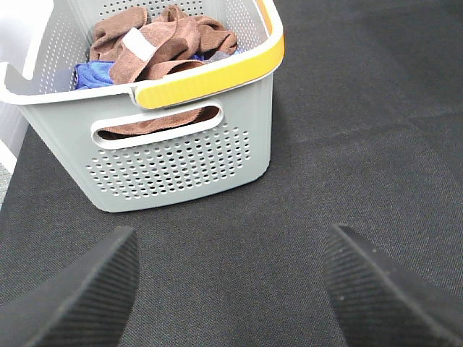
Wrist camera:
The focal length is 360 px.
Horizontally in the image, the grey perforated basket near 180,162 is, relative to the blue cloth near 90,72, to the right.
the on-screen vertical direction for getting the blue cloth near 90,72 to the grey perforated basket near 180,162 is down
